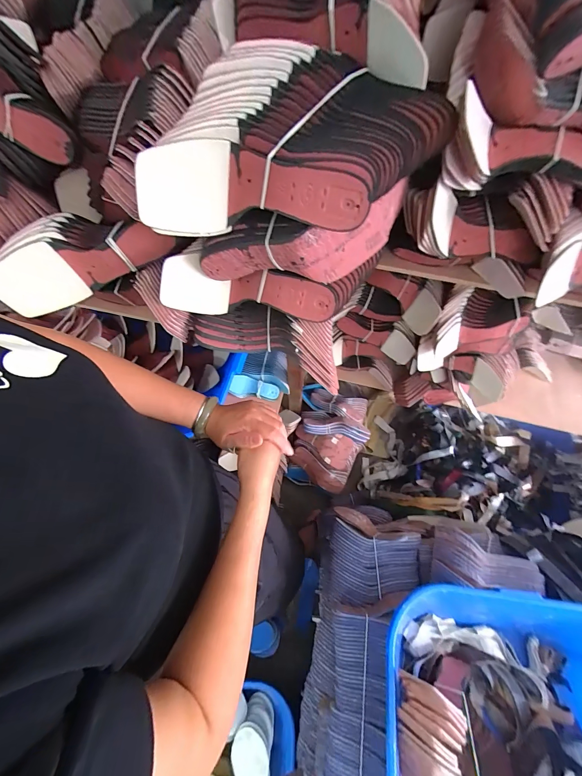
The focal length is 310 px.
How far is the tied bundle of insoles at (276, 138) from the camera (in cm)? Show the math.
Opposite edges: (136, 158), (445, 144)
True size ≈ 35.8 cm
Apparent size = √((445 − 136)² + (158 − 144)²) = 309 px
Depth = focal length × true size / apparent size = 310 × 35.8 / 309 = 35.9 cm
